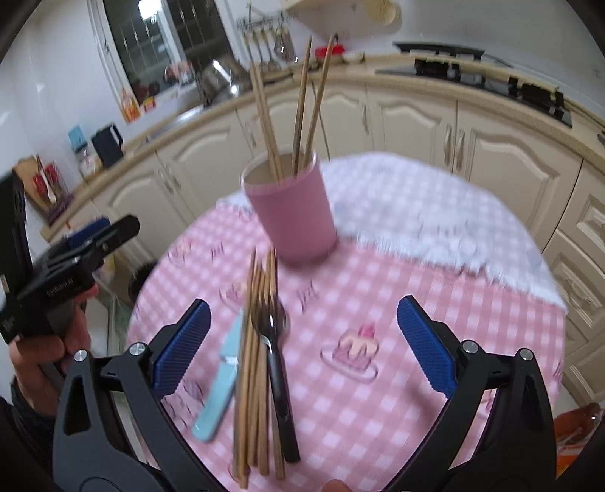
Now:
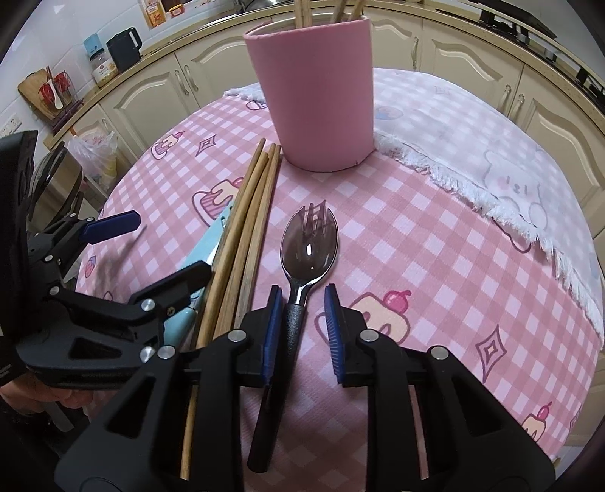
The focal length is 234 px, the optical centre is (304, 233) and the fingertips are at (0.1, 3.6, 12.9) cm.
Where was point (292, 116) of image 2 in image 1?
[280, 235]
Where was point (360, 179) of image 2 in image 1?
[331, 262]
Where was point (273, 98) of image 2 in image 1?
[267, 227]
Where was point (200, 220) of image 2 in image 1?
[230, 307]
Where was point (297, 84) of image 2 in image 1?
[281, 219]
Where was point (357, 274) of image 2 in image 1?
[339, 322]
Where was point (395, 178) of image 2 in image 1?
[354, 256]
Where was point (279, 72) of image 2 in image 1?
[268, 214]
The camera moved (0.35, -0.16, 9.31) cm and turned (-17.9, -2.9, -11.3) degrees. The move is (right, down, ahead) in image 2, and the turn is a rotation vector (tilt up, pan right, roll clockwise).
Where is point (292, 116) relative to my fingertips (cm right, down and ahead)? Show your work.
Same point in image 1: (280, 235)
Lens distortion: too large to triangulate
Estimated depth: about 14.0 cm
Right of the camera: about -0.8 cm
Down from the camera: about -7.6 cm
From the fingertips = (right, down, depth) - fingertips = (-0.8, -7.6, 14.0) - (0.1, 3.6, 12.9) = (-0.9, -11.2, 1.1) cm
Would closing now pinch that exact spot? no
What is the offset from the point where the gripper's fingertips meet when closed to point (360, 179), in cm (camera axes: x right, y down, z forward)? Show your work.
Same point in image 1: (331, 262)
Lens distortion: too large to triangulate
Estimated depth: about 16.8 cm
Right of the camera: about 4.2 cm
Down from the camera: about -4.0 cm
From the fingertips = (right, down, depth) - fingertips = (4.2, -4.0, 16.8) - (0.1, 3.6, 12.9) = (4.1, -7.6, 3.9) cm
Would closing now pinch that exact spot? no
